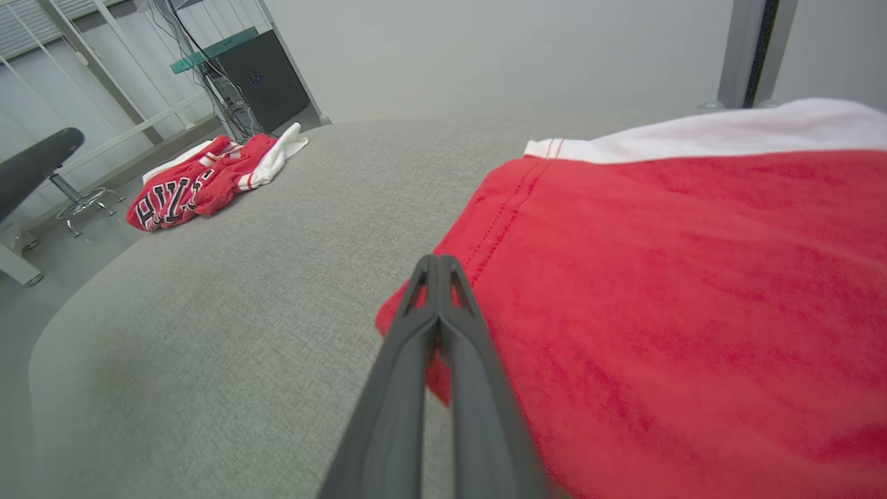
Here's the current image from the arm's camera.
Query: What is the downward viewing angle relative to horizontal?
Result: 42 deg
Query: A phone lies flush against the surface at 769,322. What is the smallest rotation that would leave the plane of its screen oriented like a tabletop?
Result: 8 deg
